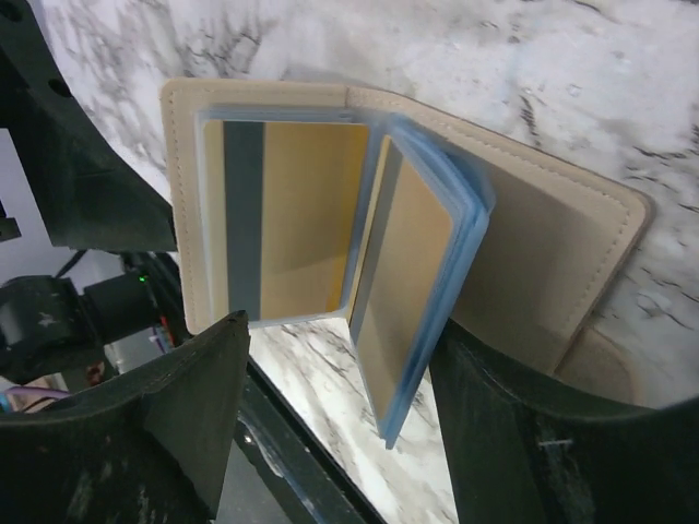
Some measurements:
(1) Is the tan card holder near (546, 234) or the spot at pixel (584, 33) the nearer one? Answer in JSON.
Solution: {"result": "spot at pixel (584, 33)"}
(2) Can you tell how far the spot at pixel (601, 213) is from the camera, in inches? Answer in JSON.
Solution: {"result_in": 4.4}
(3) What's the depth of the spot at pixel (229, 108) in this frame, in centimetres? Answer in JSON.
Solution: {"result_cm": 13.4}
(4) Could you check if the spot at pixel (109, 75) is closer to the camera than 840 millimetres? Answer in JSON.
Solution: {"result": true}
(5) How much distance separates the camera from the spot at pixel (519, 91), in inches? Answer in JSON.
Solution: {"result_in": 4.6}
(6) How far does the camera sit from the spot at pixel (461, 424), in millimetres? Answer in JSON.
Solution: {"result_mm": 101}
